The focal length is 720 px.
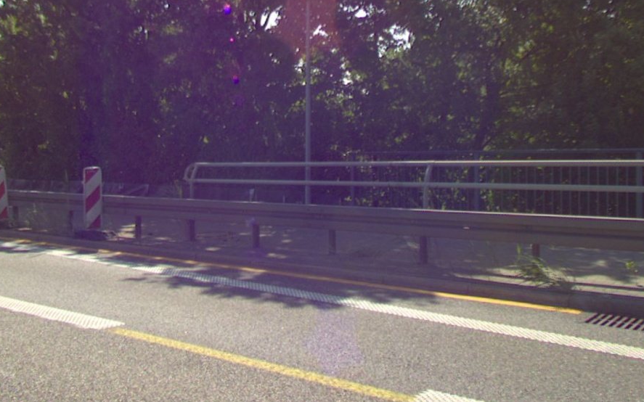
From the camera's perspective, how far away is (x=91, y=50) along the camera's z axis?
20.6 meters

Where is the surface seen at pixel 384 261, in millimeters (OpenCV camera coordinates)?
(720, 692, 8893)

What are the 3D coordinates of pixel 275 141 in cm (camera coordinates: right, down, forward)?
(-106, -131, 1615)

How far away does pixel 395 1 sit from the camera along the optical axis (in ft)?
46.3

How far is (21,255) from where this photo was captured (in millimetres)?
11135

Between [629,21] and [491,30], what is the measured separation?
2.23 metres

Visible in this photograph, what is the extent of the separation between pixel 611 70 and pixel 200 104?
30.9ft

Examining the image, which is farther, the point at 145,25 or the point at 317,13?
the point at 145,25

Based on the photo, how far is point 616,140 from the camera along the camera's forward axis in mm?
12402

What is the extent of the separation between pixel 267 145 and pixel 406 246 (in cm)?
758

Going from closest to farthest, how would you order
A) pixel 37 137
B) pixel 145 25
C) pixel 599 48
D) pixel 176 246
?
pixel 176 246 < pixel 599 48 < pixel 145 25 < pixel 37 137

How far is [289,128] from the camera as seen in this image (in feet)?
55.8

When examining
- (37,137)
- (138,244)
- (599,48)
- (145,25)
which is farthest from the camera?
(37,137)

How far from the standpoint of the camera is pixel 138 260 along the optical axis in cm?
1049

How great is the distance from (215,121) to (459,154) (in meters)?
6.25

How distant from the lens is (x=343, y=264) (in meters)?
9.34

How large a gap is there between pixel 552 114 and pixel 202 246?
6168 mm

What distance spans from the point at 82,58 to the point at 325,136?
7.49 meters

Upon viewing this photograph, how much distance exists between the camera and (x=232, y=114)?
16.6 m

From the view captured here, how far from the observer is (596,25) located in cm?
1392

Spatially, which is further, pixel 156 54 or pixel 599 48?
pixel 156 54

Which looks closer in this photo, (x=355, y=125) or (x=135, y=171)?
(x=355, y=125)

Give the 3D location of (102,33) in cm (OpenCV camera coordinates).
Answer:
(-582, -432, 1846)
